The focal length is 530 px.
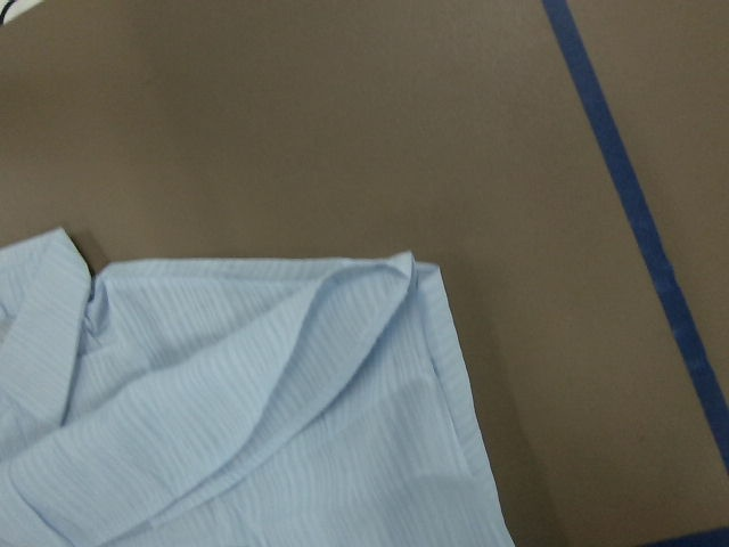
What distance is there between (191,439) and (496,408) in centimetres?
16.9

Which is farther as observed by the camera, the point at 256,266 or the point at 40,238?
the point at 40,238

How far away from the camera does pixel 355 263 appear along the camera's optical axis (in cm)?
27.5

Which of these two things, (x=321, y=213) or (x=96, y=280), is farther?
(x=96, y=280)

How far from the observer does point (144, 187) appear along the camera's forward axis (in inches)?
12.10

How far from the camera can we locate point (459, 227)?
0.867 ft

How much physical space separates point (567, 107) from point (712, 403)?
0.15 metres

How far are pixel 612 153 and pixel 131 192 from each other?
10.27 inches

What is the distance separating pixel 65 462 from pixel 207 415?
0.10 meters

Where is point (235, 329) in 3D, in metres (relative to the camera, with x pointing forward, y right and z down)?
(0.292, -0.073, 0.032)

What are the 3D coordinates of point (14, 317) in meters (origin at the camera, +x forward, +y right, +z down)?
(0.326, -0.218, 0.028)

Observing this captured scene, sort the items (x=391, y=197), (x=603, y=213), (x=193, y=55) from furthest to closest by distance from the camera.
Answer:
(x=193, y=55), (x=391, y=197), (x=603, y=213)

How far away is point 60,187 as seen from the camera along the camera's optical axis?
32.1cm

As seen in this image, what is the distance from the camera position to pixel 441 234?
267 mm

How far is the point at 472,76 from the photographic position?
0.26 m

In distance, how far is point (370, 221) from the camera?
0.903 feet

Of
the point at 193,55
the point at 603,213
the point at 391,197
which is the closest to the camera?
the point at 603,213

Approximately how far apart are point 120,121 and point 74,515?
0.24 meters

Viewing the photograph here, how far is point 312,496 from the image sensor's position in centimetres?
28.0

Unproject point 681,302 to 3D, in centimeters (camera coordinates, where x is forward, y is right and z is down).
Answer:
(24.1, 14.5, 1.4)

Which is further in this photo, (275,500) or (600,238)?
(275,500)

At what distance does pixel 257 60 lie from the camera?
290 mm

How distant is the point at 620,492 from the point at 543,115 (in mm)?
183
